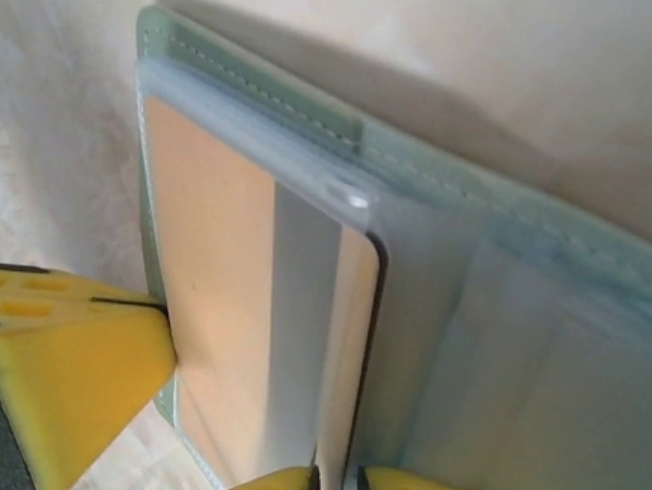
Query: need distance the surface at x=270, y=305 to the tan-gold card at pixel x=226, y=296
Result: 0.014 meters
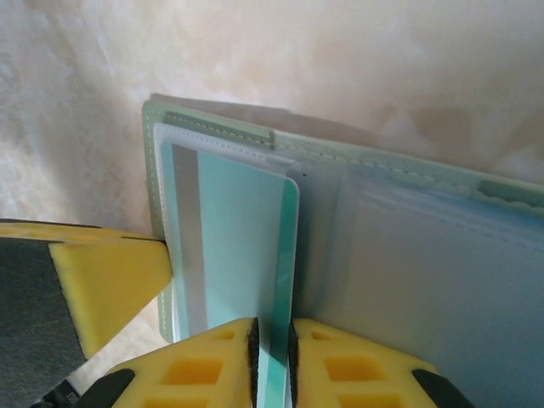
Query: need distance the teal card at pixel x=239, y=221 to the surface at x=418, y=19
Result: 0.064 meters
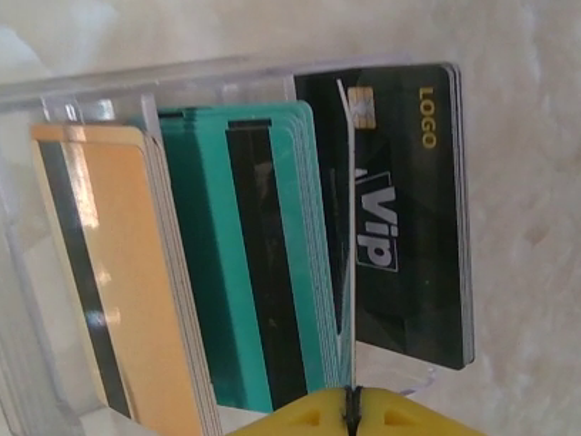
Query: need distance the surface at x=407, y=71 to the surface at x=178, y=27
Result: 0.080 meters
